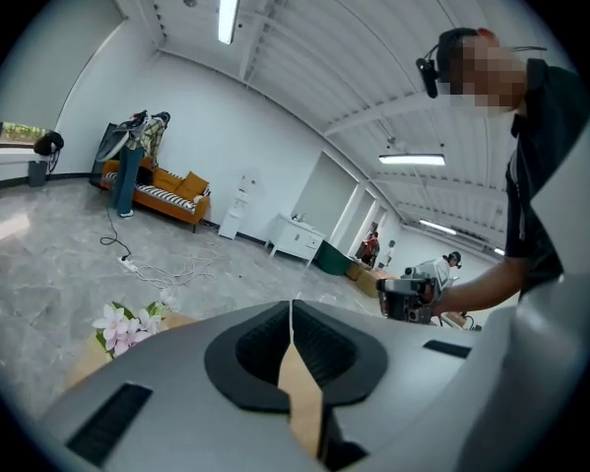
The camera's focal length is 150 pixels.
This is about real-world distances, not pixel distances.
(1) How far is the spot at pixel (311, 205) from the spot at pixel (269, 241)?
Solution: 4.4 feet
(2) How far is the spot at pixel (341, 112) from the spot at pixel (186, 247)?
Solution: 10.5 feet
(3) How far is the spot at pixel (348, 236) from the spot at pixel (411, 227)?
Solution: 8.7 feet
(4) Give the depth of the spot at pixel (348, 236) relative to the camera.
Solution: 14.6 feet
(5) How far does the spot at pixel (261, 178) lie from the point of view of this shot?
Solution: 9.0 feet
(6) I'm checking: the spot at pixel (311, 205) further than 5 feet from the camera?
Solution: yes
